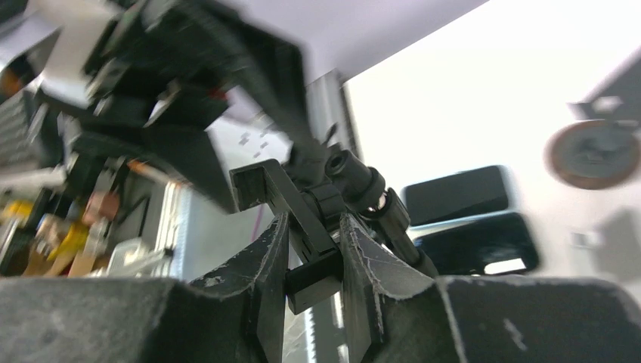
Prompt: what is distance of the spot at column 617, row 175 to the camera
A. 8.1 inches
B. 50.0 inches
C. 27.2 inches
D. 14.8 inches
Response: D

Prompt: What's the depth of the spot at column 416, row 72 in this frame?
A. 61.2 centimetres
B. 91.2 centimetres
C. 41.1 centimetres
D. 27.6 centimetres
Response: A

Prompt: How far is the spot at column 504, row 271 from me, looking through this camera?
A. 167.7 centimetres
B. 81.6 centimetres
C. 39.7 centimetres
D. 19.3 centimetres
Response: C

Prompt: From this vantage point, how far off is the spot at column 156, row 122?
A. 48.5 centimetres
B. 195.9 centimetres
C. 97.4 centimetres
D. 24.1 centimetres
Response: D

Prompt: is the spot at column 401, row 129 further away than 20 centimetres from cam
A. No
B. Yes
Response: B

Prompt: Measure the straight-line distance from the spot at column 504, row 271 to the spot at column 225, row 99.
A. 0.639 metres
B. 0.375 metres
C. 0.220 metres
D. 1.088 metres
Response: B

